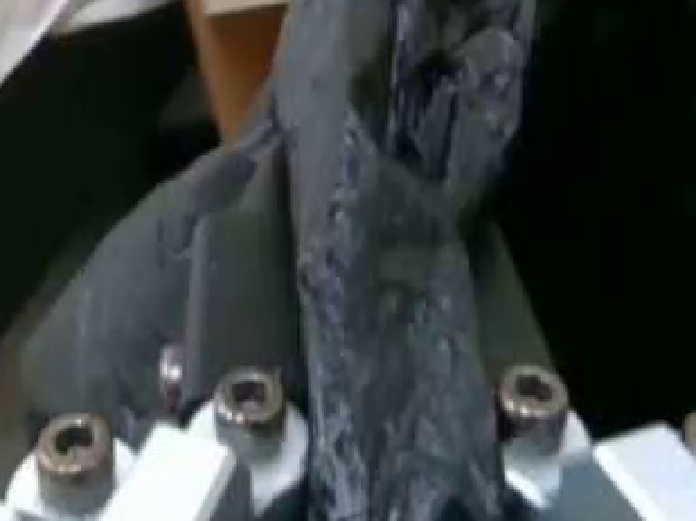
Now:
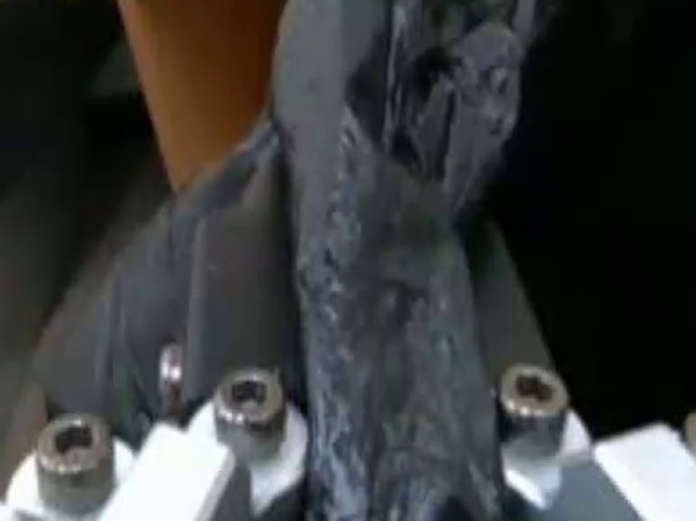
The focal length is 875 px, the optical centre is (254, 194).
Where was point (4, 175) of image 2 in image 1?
[79, 211]
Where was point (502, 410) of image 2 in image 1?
on the gripper
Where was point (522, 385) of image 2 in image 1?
on the gripper
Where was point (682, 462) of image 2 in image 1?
on the gripper
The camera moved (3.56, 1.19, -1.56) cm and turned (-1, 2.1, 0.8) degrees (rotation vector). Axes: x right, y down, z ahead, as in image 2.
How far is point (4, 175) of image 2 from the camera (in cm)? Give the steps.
In image 1: (79, 211)
Lens distortion: small
Corrected for the turn = (79, 211) rotated by (1, -2.1, -0.8) degrees = (46, 198)
Disparity in x = 46 - 4 = 42 px
Pixels from centre = 46 - 254 = -208 px
Depth = (focal length * move right - pixels from centre * move ahead) / disparity = (875 * 3.56 - (-208) * (-1.56)) / 42 = (3115 - 324.48) / 42 = 2790.52 / 42 = 66.4 cm
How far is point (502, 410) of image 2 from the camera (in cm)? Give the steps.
In image 1: it moves with the camera, so can't triangulate
Depth by eye: about 9.7 cm
